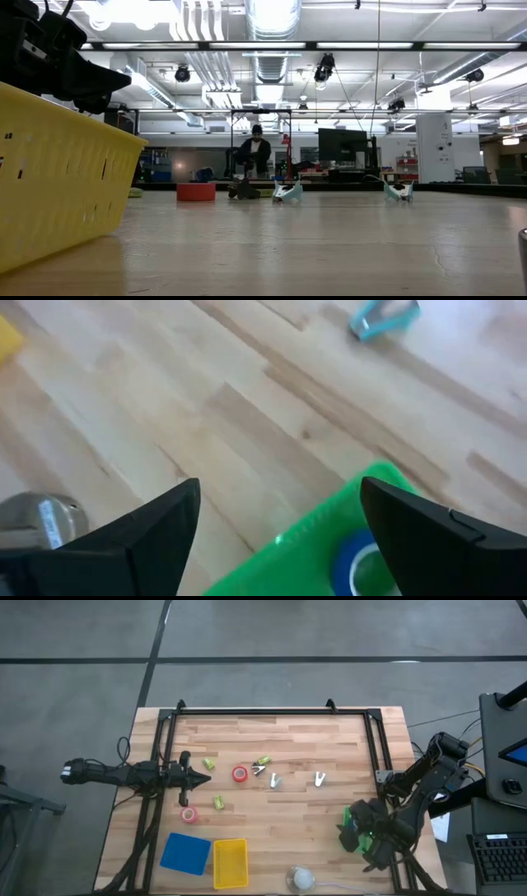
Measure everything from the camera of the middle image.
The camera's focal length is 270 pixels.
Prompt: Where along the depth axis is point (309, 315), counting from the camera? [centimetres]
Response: Roughly 26.9 centimetres from the viewpoint.

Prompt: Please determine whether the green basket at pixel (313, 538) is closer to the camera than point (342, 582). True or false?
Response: false

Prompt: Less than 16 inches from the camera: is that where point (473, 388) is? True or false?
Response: true

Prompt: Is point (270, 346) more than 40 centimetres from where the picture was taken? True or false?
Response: false

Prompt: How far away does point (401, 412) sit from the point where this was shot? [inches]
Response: Somewhere near 9.3 inches.

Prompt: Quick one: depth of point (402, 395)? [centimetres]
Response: 23.8 centimetres or so.

